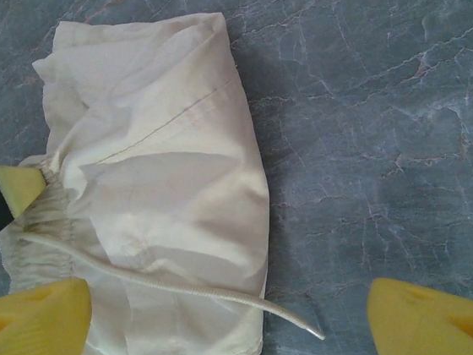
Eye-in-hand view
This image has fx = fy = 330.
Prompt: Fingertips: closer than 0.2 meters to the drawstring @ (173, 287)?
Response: Yes.

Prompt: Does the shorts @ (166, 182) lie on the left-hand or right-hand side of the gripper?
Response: Should be left.

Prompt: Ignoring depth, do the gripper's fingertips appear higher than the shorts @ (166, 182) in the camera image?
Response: No.

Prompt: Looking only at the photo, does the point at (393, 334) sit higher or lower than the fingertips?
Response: In the photo, the point at (393, 334) appears lower than the fingertips.

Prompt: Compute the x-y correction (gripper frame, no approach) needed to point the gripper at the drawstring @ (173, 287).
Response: Go 0.031 meters left and 0.067 meters down.

